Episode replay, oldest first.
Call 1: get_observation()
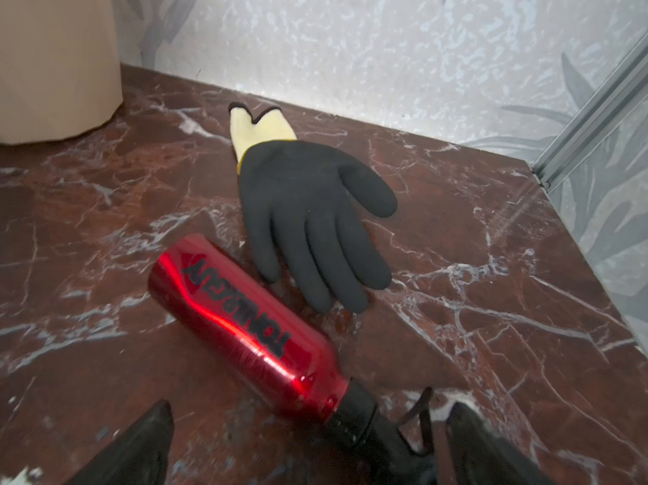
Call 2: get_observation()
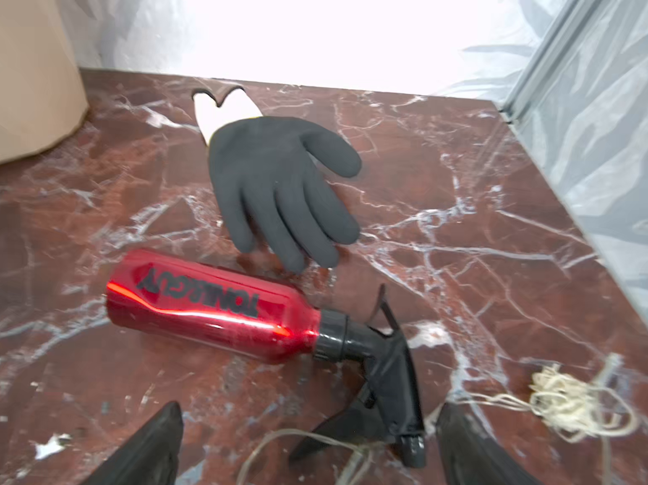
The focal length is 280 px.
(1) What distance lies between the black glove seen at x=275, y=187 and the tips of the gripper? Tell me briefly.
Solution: The gap is 17 cm.
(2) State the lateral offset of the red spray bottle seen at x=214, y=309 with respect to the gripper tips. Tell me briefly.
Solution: I'd say 5 cm left.
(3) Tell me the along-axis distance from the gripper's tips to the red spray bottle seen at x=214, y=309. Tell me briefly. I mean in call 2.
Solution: I'd say 7 cm.
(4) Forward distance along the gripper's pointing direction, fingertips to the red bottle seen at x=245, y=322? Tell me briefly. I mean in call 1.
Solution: Approx. 5 cm.
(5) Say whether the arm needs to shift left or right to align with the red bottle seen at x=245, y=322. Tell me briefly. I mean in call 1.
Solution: I'm going with left.
